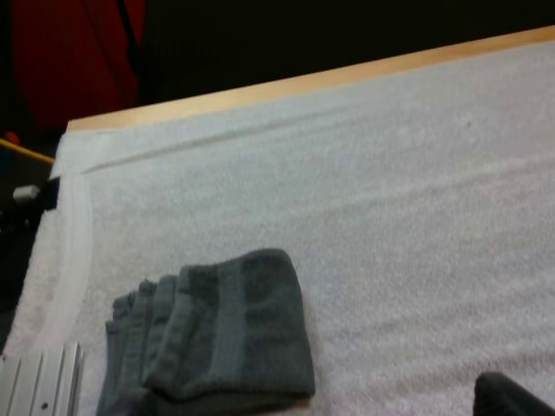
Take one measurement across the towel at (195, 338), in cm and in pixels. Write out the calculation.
Real size ~ 17.3 cm
Opposite edges: (108, 351), (304, 324)
Apparent size = sqrt((304 - 108)**2 + (351 - 324)**2) = 198 px
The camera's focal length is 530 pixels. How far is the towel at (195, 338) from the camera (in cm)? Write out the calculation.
Distance = focal length * real size / apparent size = 530 * 17.3 / 198 = 46.3 cm
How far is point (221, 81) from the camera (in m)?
1.289
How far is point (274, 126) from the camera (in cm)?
74.6
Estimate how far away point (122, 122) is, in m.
0.814
